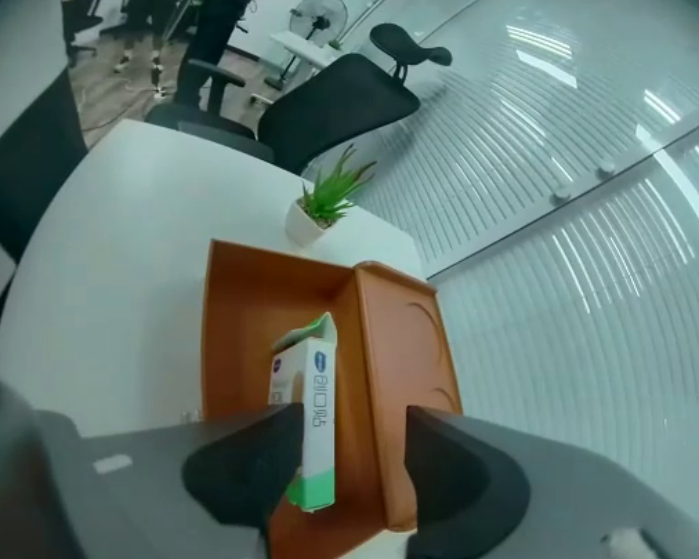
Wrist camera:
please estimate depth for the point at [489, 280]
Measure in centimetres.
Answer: 37.2 centimetres.
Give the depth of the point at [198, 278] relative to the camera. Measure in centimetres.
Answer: 20.8 centimetres.
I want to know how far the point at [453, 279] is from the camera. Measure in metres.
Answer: 0.442 metres.
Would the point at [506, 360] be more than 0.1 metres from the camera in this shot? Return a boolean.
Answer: True
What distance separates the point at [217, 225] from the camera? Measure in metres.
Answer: 0.251 metres.
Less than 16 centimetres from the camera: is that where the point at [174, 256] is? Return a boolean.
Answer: False
